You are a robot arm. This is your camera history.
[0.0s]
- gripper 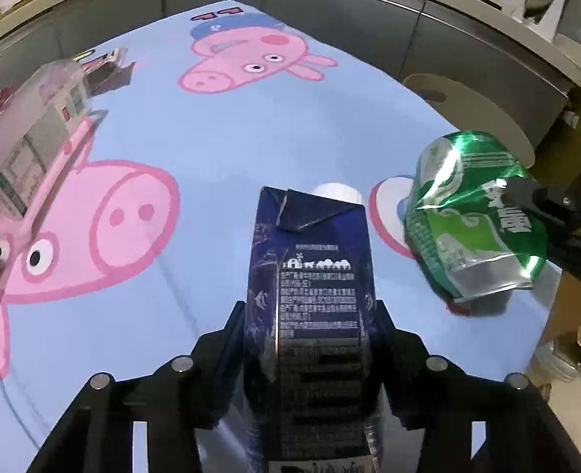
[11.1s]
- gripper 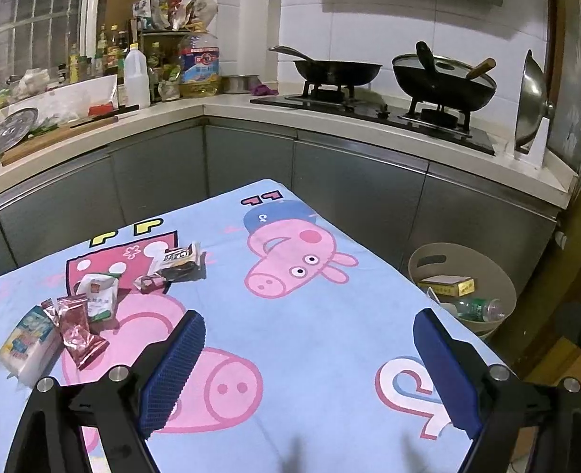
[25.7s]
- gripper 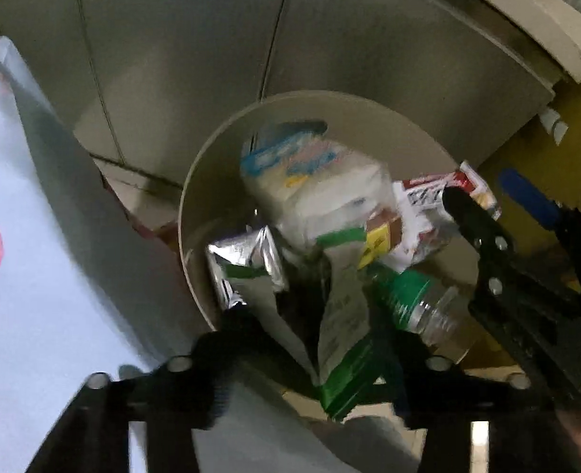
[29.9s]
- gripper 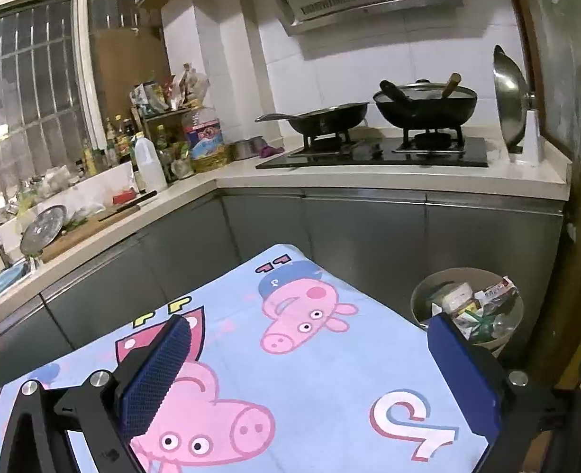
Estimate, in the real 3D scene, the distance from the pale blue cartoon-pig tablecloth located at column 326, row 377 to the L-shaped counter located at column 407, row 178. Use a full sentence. The pale blue cartoon-pig tablecloth located at column 326, row 377 and the L-shaped counter located at column 407, row 178 sit about 19.8 inches from each other.
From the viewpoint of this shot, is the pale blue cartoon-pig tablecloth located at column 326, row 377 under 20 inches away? yes
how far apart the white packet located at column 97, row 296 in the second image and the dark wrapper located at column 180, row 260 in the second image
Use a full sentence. Measured in 3D, the distance from the white packet located at column 97, row 296 in the second image to the dark wrapper located at column 180, row 260 in the second image is 5.0 inches.
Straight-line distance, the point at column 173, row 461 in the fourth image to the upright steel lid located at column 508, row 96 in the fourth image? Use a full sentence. A string stretched from the point at column 173, row 461 in the fourth image to the upright steel lid located at column 508, row 96 in the fourth image would measure 36.8 inches.
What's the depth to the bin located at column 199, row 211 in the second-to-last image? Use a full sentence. Seen from the camera, the bin located at column 199, row 211 in the second-to-last image lies at a depth of 6.4 inches.
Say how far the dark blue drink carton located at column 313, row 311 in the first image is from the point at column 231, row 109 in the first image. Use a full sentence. The straight-line distance between the dark blue drink carton located at column 313, row 311 in the first image and the point at column 231, row 109 in the first image is 6.9 inches.
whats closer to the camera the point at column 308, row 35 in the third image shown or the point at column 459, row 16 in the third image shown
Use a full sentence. Between the point at column 308, row 35 in the third image shown and the point at column 459, row 16 in the third image shown, the one that comes first in depth is the point at column 459, row 16 in the third image shown.
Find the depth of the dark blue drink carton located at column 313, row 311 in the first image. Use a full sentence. The dark blue drink carton located at column 313, row 311 in the first image is at a depth of 4.0 inches.
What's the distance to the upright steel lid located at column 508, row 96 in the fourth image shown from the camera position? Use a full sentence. The upright steel lid located at column 508, row 96 in the fourth image shown has a depth from the camera of 19.2 inches.
